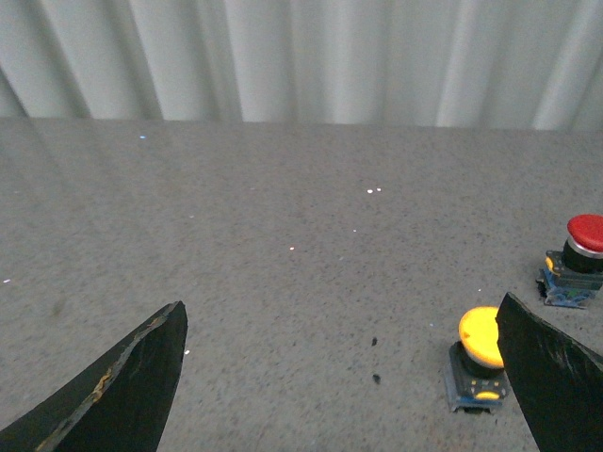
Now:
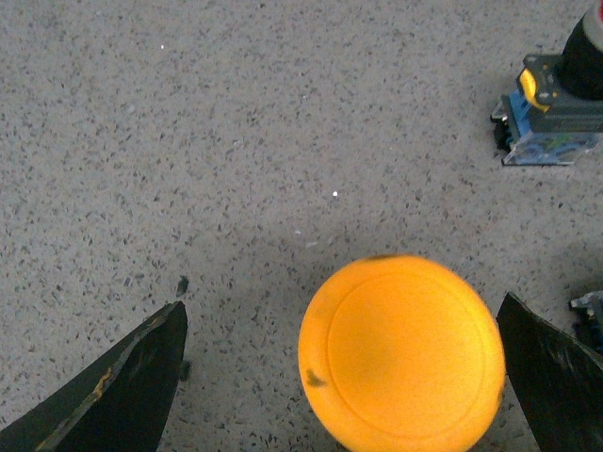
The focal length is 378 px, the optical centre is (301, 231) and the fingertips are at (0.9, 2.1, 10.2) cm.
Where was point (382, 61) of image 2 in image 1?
[472, 247]
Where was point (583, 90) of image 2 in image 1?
[575, 268]
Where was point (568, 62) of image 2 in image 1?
[565, 255]
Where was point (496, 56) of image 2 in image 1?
[537, 249]
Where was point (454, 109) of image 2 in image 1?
[514, 274]
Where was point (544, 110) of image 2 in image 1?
[558, 275]
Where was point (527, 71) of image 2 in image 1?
[548, 257]
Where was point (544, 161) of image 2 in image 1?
[568, 304]
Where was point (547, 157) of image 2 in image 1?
[570, 302]
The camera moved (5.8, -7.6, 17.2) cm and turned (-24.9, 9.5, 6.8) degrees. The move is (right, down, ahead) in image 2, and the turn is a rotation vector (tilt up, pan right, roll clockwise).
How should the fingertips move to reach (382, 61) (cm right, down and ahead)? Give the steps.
Same point in image 1: (472, 247)
Lens distortion: small, but the parallax is too slight for a reliable depth
Depth by eye ≈ 20.7 cm
Right of the camera = (x - centre x) · depth / focal length = (382 - 301) · 20.7 / 378 = 4.4 cm
Down from the camera = (y - centre y) · depth / focal length = (61 - 231) · 20.7 / 378 = -9.3 cm
From the fingertips = (right, down, depth) - fingertips = (4.4, -9.3, 20.7) - (0.9, 2.1, 10.2) = (3.5, -11.4, 10.5) cm
Between the fingers? no
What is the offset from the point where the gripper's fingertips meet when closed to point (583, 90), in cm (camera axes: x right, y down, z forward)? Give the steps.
Same point in image 1: (575, 268)
Lens distortion: small
With the camera's turn undone = (575, 268) rotated by (24.9, -9.5, -6.8) degrees = (496, 74)
Disparity in x = 496 - 583 = -87 px
Pixels from centre = 496 - 301 = 195 px
Depth = (focal length · move right - pixels from centre · move ahead) / disparity = (378 · 5.8 - 195 · 17.2) / (-87) = (2192.4 - 3354) / (-87) = -1161.6 / (-87) = 13.4 cm
Right of the camera ≈ 10.2 cm
Down from the camera ≈ -5.0 cm
From the fingertips = (right, down, depth) - fingertips = (10.2, -5.0, 13.4) - (0.9, 2.1, 10.2) = (9.3, -7.1, 3.2) cm
Between the fingers? no
